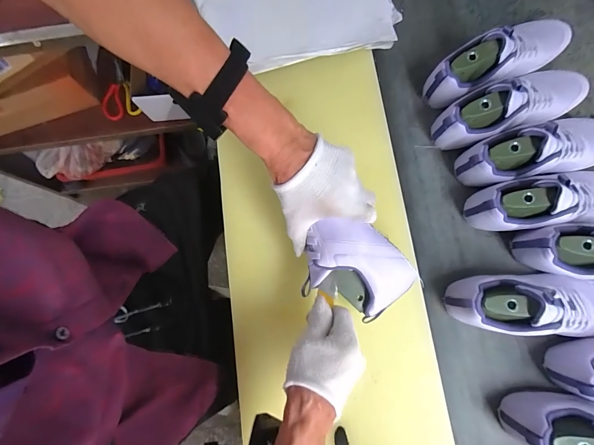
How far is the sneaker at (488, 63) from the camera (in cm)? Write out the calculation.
Edges: (422, 91), (572, 30)
True size across the line of sight ≈ 26.7 cm
Size in pixels = √((572 − 422)² + (91 − 30)²) = 162 px
Focal length ≈ 310 px
Depth = focal length × true size / size in pixels = 310 × 26.7 / 162 = 51.1 cm
